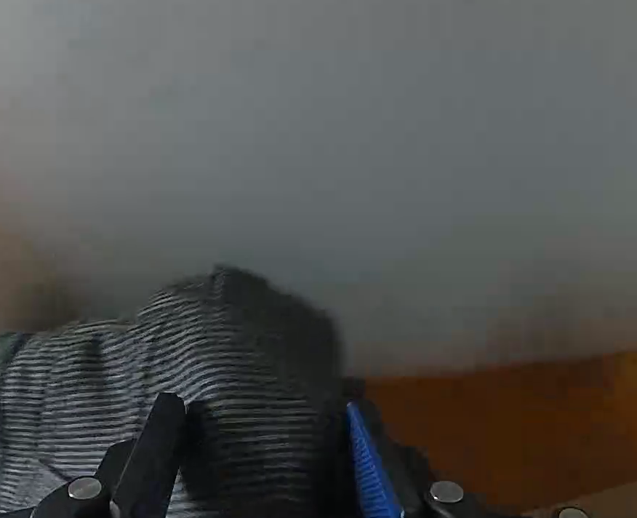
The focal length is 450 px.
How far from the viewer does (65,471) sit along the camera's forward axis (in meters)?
0.131

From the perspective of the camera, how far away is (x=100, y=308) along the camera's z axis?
22.6 centimetres

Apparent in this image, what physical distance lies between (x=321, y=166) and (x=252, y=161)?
2.6 centimetres

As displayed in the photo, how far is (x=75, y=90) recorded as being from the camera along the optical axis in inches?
5.69

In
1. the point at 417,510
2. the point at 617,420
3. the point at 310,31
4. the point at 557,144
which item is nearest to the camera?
the point at 417,510

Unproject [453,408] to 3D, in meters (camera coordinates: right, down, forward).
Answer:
(0.078, 0.083, 0.240)

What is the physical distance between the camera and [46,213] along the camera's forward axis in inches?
7.19

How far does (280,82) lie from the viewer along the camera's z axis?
0.147 metres

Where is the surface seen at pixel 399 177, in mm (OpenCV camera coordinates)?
(32, -32, 173)

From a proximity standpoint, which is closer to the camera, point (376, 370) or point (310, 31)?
point (310, 31)

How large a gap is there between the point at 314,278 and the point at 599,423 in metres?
0.189

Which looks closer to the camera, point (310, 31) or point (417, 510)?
point (417, 510)

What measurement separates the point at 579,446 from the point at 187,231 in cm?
23.6

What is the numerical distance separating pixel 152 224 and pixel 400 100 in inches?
4.54

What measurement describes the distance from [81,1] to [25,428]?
0.166m

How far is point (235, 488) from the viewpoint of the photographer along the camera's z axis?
0.355ft

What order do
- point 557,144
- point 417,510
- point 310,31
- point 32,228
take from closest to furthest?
point 417,510 < point 310,31 < point 557,144 < point 32,228

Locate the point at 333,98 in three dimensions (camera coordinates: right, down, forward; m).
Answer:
(0.006, -0.056, 0.151)

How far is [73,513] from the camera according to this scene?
0.059m

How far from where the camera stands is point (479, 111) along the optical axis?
0.152 metres

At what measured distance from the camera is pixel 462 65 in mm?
141

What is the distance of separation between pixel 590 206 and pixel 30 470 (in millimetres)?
258

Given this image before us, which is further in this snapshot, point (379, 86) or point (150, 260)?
point (150, 260)
